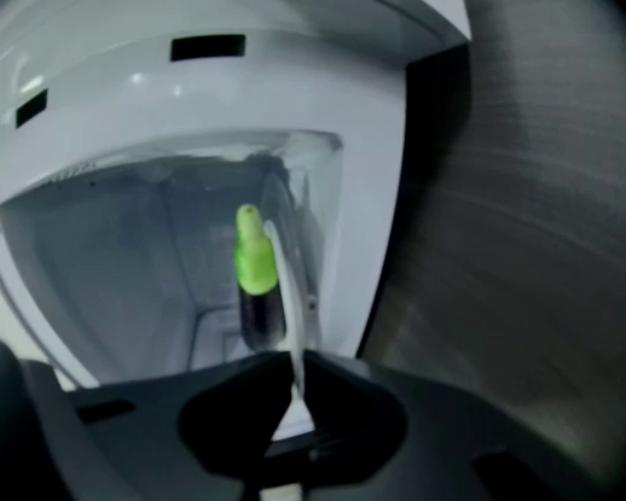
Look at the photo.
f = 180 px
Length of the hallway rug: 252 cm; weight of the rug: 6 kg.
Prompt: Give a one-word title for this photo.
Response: Gripper

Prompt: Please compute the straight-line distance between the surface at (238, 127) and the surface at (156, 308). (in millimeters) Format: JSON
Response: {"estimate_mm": 277}

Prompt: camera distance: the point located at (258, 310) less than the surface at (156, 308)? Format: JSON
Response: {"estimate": true}

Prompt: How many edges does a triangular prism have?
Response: A triangular prism has nine edges.

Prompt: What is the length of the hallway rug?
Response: 252 cm

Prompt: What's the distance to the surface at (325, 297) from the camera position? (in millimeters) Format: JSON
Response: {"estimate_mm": 105}

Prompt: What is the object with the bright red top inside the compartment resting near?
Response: The object's top is bright green, not red, and it is next to a thin white item.

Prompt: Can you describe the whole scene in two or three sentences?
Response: A dark gripper at the bottom of the view reaches toward an open, pale compartment and appears to hold a thin white item. Inside the compartment is an upright object with a bright green top and a dark lower part. A dark grey surface with faint streaks fills the right side.

